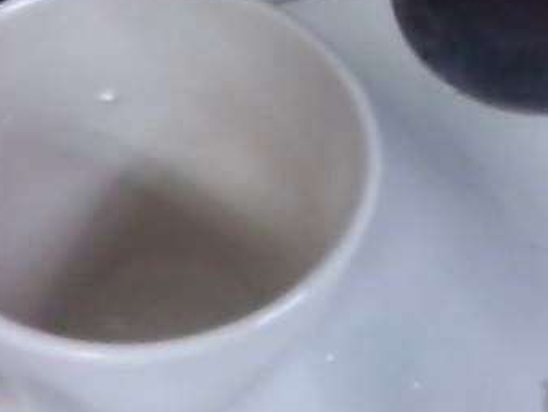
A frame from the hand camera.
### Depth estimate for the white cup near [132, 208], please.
0.213 meters.

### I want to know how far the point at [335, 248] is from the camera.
0.126 meters.

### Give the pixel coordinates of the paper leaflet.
Not in frame.

